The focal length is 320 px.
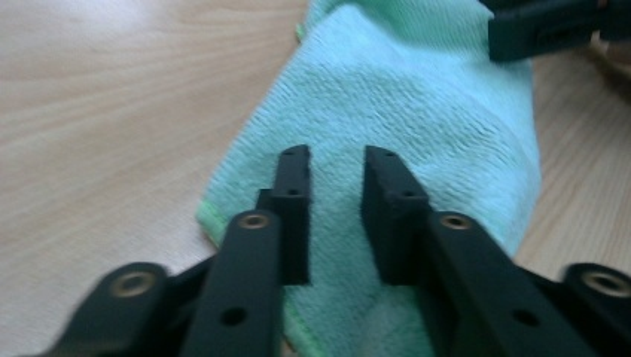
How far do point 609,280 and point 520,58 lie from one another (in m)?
0.128

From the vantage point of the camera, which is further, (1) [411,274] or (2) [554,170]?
(2) [554,170]

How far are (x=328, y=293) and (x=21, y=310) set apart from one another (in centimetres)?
8.3

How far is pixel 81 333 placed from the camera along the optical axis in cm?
4.8

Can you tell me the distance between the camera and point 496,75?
155mm

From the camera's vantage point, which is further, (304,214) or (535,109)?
(535,109)

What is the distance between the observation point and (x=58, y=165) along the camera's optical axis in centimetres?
10.6

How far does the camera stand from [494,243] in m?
0.065

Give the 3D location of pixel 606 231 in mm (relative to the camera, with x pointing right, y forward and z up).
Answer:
(135, 148, -24)

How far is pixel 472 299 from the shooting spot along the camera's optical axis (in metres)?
0.052

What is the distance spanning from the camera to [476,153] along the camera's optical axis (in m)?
0.106

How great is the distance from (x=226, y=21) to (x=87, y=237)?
0.113 metres

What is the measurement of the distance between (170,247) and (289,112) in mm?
59

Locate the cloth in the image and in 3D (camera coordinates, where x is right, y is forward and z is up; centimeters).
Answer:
[415,112], at (3.5, 11.4, 2.4)

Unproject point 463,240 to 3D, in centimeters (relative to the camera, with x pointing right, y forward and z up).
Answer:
(3.0, 6.6, -1.3)

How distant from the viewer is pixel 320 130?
4.31 inches

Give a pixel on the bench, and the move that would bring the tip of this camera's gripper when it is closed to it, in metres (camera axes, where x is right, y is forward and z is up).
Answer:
(112, 95), offset (-0.082, 0.015, 0.027)

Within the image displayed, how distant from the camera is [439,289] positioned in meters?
0.068

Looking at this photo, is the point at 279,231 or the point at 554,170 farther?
the point at 554,170
